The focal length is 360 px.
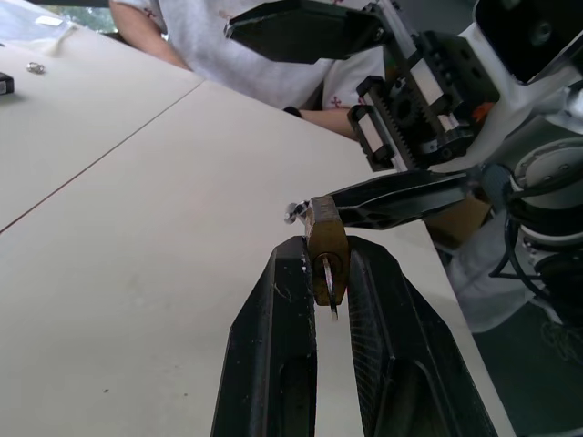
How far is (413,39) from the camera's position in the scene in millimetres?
138

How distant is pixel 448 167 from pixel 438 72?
3.7cm

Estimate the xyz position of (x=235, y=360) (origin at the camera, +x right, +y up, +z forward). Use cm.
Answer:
(-1.0, -2.4, 6.1)

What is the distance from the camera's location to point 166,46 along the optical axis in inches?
27.25

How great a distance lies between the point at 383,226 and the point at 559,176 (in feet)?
0.564

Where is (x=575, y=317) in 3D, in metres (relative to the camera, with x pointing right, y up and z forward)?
(0.208, -0.071, 0.258)

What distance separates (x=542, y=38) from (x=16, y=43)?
0.523m

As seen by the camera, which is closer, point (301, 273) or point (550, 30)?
point (301, 273)

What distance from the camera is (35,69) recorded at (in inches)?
15.04

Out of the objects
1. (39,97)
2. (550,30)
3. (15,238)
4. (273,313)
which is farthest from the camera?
(39,97)

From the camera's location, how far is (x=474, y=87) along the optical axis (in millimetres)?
128

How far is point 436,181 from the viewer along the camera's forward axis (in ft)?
0.397

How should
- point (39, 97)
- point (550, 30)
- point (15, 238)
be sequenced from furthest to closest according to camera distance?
point (39, 97) → point (15, 238) → point (550, 30)

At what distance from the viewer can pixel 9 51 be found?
1.291ft

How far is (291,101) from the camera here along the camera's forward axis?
75.8cm

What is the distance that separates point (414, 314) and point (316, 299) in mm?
33

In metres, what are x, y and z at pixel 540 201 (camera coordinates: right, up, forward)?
(0.171, 0.013, 0.243)

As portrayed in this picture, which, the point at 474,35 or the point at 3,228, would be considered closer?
the point at 474,35

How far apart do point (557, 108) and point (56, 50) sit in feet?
1.730

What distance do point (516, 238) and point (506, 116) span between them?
0.197 metres

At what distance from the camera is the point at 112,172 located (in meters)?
0.304

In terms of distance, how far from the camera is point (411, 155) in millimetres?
151

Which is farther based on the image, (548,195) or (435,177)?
(548,195)
